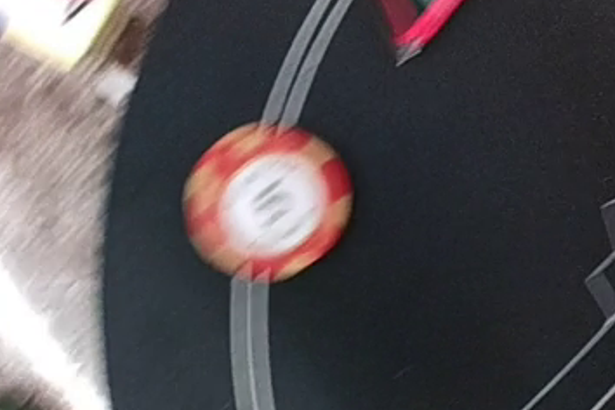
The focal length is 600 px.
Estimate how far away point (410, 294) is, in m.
0.18
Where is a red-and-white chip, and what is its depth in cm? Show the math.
Position in the image: (266, 195)
Endpoints: (184, 190), (348, 215)
Size in the image = sqrt((348 - 184)**2 + (215 - 190)**2) = 166 px
True size ~ 4.7 cm
Distance = focal length * true size / size in the image = 600 * 4.7 / 166 = 17.0 cm
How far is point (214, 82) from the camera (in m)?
0.18
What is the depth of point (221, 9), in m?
0.17
